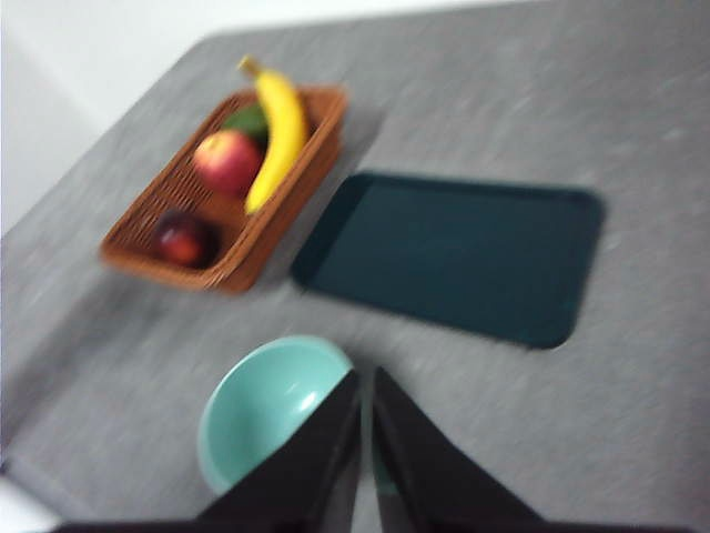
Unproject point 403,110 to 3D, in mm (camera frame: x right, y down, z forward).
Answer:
(48, -188, 610)

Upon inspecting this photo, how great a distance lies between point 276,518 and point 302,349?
32.4cm

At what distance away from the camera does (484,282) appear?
1.375 feet

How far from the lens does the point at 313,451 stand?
0.083 metres

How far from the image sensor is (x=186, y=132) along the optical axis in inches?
30.00

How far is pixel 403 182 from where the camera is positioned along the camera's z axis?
0.527 meters

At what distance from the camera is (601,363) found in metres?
0.352

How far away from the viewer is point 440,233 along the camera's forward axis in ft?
1.538

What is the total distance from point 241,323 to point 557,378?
290 millimetres

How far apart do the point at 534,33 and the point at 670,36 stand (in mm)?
149

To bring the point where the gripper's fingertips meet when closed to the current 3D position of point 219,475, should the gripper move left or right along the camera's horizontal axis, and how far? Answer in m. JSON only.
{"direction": "left", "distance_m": 0.102}

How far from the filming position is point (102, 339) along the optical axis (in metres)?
0.541

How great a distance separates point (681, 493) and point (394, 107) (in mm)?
487

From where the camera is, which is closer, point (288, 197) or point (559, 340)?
point (559, 340)

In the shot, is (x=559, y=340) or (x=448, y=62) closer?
(x=559, y=340)

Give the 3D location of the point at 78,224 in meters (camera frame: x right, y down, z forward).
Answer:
(-0.399, -0.056, 0.702)

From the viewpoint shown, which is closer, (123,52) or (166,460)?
(166,460)

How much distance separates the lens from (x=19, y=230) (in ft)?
2.460

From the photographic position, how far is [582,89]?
526 millimetres

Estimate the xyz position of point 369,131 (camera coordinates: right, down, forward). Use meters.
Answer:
(0.007, -0.162, 0.607)

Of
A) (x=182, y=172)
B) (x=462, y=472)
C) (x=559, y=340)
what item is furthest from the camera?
(x=182, y=172)

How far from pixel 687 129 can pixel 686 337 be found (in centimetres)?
21.3

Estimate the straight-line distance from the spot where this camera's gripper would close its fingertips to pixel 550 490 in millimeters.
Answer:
250

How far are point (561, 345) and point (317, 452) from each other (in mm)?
325

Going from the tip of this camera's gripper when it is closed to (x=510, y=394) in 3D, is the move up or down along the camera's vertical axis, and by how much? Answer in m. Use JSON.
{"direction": "down", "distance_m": 0.063}

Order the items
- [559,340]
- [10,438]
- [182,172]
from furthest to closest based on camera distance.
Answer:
[182,172], [10,438], [559,340]

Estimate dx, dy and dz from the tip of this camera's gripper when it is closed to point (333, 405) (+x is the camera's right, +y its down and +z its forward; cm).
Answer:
(-0.7, -0.1, -2.3)
